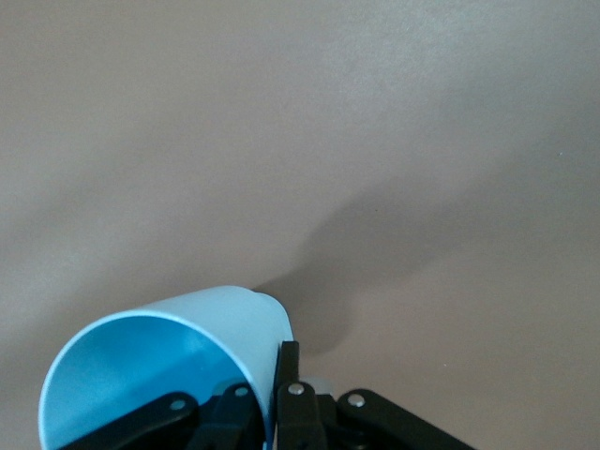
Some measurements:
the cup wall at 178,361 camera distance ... 0.188 m
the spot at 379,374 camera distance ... 0.311 m
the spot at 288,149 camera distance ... 0.287 m
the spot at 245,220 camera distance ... 0.295 m
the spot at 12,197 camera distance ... 0.296 m
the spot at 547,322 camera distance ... 0.303 m
